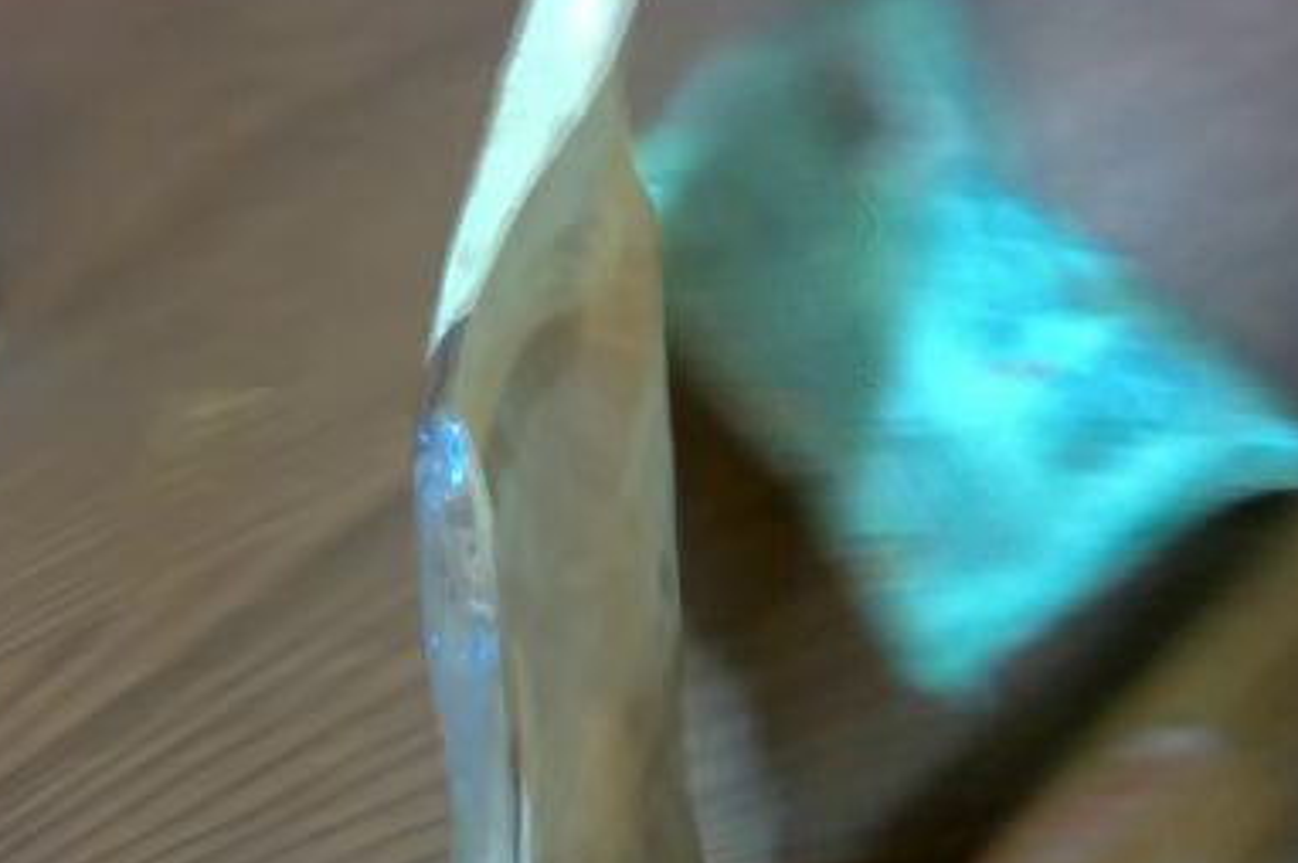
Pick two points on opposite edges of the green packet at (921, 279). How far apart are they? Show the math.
Physical span: about 13.3 cm
Opposite edges: (750, 41), (1128, 568)
Span in pixels = sqrt((1128 - 750)^2 + (568 - 41)^2) = 649 px
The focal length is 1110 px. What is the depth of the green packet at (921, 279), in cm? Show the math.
Depth = focal length * physical span / span in pixels = 1110 * 13.3 / 649 = 22.7 cm
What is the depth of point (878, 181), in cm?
22.6
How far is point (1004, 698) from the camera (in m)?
0.228
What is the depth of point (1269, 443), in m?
0.200
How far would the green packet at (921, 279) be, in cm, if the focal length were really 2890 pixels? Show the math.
Depth = focal length * physical span / span in pixels = 2890 * 13.3 / 649 = 59.2 cm
